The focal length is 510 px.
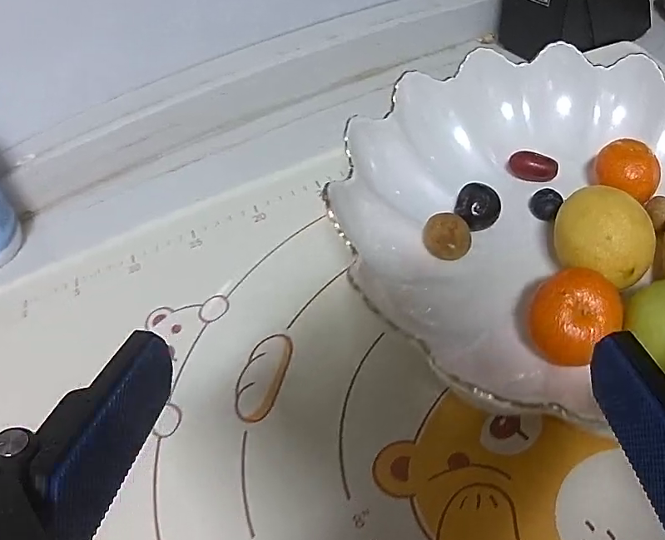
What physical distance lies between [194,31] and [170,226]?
0.548 ft

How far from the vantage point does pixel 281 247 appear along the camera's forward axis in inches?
13.25

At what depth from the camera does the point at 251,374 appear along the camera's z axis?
279 millimetres

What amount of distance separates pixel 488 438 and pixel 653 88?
265 millimetres

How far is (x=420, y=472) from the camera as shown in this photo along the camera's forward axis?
228 millimetres

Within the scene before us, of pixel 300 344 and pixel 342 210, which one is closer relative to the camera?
pixel 342 210

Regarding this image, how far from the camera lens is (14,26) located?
1.031 ft

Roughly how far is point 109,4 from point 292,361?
30.5cm

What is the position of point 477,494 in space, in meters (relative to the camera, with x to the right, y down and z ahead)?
(0.063, 0.106, 0.215)

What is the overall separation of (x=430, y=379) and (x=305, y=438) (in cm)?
7.0

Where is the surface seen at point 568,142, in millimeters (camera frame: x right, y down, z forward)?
(167, -87, 327)

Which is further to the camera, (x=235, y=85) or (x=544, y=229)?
(x=235, y=85)

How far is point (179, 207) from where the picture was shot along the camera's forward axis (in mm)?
382

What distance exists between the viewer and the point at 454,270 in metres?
0.289

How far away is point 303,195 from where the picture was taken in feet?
1.200

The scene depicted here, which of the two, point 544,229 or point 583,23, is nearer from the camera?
point 544,229

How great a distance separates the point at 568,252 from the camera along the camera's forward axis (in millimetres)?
234

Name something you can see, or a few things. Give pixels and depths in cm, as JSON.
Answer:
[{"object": "mat", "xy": [305, 498], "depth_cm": 22.9}, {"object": "lemon", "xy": [604, 236], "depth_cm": 22.3}, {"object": "bowl", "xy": [571, 132], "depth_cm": 32.6}, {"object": "mandarin", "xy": [577, 317], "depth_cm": 21.1}]
